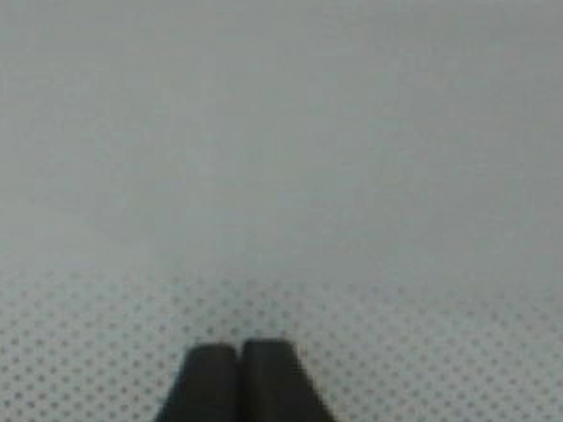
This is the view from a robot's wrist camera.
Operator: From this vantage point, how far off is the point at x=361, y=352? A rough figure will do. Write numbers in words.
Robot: five inches
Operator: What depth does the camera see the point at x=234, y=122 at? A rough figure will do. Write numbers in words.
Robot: four inches
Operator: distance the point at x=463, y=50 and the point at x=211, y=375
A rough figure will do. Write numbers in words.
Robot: two inches
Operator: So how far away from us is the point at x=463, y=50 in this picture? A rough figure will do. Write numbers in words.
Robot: four inches
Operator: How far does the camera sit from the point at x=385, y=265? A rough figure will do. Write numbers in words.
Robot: five inches
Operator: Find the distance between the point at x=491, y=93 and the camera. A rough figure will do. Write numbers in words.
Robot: four inches
